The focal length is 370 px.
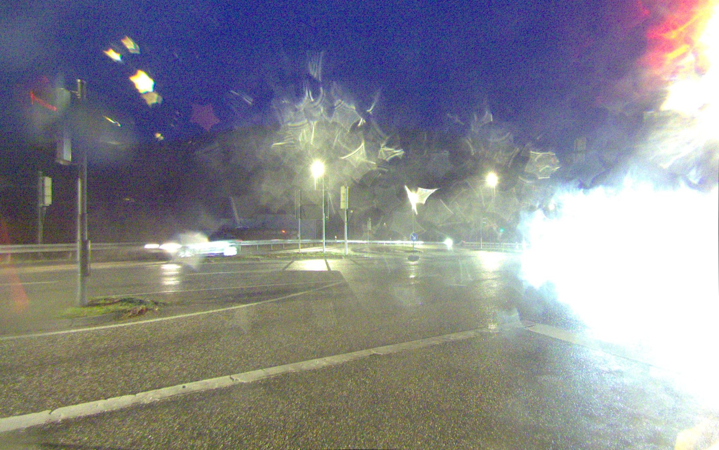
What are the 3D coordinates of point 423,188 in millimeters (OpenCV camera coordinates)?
(4148, -2566, 25105)

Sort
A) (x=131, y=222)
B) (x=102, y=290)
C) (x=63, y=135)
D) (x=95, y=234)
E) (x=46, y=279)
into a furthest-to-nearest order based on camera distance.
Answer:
(x=131, y=222) → (x=95, y=234) → (x=46, y=279) → (x=102, y=290) → (x=63, y=135)

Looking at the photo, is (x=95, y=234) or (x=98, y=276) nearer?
(x=98, y=276)

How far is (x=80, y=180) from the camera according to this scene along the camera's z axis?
20.2 feet

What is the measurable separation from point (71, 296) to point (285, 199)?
42.5 feet

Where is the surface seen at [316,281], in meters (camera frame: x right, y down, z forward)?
(-1.18, 1.31, 9.44)

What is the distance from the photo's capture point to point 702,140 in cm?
1568

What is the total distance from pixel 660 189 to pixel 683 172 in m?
1.04

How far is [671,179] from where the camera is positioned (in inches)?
651

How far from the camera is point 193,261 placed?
1399 cm

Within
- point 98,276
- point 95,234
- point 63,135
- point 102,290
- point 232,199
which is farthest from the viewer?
point 232,199

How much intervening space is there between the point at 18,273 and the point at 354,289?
32.0ft

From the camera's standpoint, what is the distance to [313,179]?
19521 millimetres

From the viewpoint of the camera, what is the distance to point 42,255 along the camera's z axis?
1700 centimetres

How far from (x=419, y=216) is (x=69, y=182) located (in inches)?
829

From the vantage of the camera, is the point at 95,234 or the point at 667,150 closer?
the point at 667,150

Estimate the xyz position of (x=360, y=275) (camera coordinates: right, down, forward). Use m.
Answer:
(-0.07, 1.34, 10.67)

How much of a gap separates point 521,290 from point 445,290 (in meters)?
1.74

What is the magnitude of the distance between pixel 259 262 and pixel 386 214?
517 inches

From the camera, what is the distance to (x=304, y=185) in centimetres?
1958

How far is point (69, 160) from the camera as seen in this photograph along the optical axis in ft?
20.1

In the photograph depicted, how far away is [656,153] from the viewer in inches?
658
